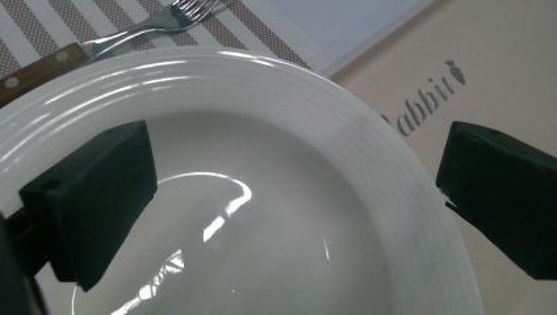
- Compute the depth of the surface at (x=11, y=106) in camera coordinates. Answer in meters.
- Roughly 0.116 m from the viewpoint.
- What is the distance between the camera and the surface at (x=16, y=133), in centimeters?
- Somewhere near 11.5 cm.
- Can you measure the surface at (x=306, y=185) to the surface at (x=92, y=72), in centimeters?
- 11.0 cm or so.
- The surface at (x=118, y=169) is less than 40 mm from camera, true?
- no
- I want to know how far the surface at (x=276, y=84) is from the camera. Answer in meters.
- 0.138 m.
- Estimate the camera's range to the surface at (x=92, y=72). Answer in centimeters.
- Around 12.6 cm.
